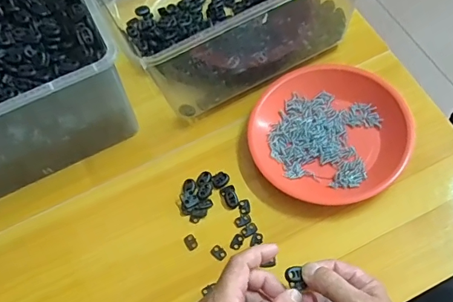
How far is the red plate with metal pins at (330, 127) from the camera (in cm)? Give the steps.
Endpoints: (246, 135), (414, 135)
Actual span ≈ 20.6 cm
Span in pixels = 414 - 246 = 168 px
Focal length ≈ 420 px
Depth = focal length · actual span / span in pixels = 420 · 20.6 / 168 = 51.5 cm
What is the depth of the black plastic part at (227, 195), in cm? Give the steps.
Endpoints: (225, 186), (233, 209)
Actual span ≈ 2.9 cm
Span in pixels = √((233 - 225)² + (209 - 186)²) = 24 px
Depth = focal length · actual span / span in pixels = 420 · 2.9 / 24 = 50.8 cm
